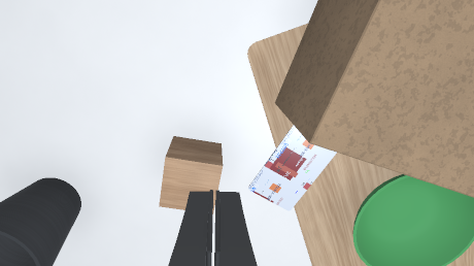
the bowl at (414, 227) height off gripper centerline, wrist view:
14cm down.
lateral correction for the box at (432, 63):
Right.
forward gripper travel left to the box at (432, 63):
7cm.
fingertips → the cube at (190, 170):
13cm.
L/R offset from the gripper to the bowl:
21cm to the right.
the card lateral offset from jaws:
8cm to the right.
